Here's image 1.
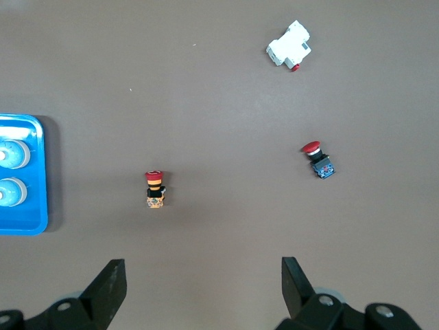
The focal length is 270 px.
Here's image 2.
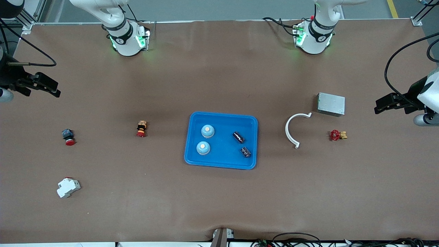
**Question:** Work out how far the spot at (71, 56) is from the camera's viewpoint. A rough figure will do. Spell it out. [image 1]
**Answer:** Five hundred sixty-three millimetres

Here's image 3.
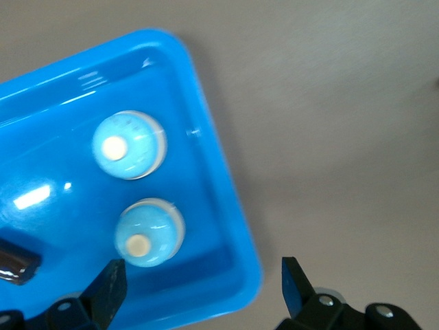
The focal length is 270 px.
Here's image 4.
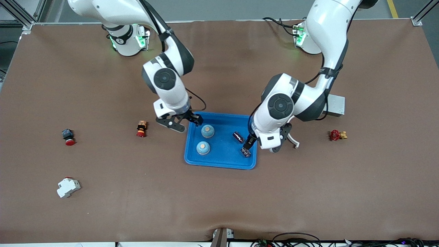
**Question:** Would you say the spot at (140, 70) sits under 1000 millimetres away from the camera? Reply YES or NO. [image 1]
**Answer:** YES

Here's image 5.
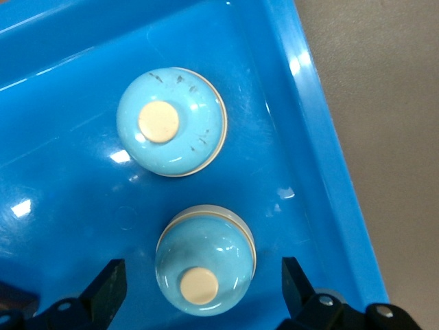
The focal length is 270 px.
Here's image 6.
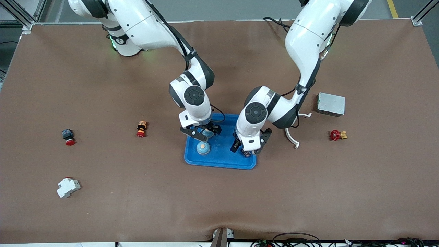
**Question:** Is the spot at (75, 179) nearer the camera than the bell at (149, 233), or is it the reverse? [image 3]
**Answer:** The bell at (149, 233)

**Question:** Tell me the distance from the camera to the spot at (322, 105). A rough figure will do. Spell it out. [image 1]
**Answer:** Five hundred seventy-five millimetres

